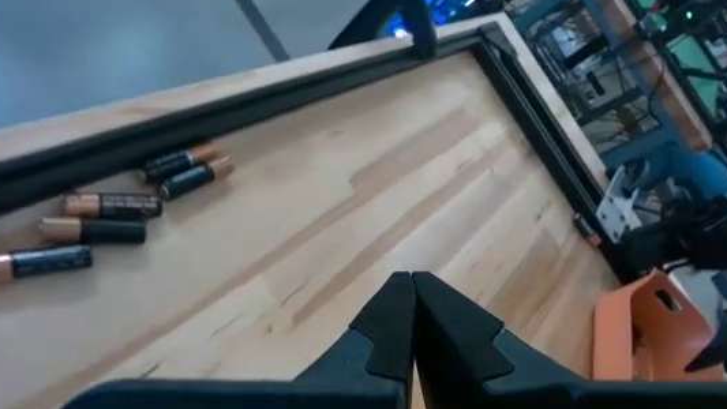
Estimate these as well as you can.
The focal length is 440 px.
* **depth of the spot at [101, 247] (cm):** 24.7
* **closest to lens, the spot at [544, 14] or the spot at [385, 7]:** spot at [385, 7]
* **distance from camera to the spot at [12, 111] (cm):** 105.0
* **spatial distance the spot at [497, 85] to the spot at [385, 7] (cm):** 19.4
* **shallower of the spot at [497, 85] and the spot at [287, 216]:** spot at [287, 216]
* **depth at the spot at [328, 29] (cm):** 184.3
